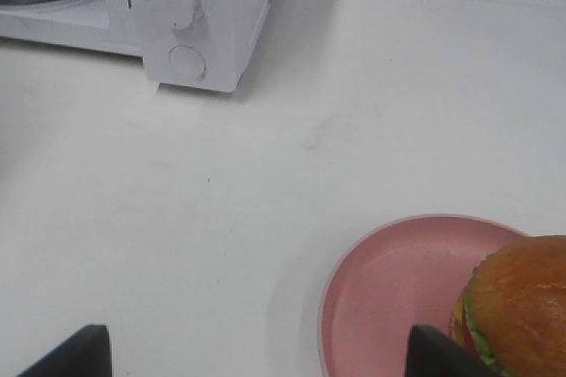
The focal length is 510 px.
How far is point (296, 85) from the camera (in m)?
0.533
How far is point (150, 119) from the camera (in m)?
0.501
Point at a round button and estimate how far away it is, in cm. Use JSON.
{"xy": [188, 62], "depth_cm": 48.7}
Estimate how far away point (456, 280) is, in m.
0.370
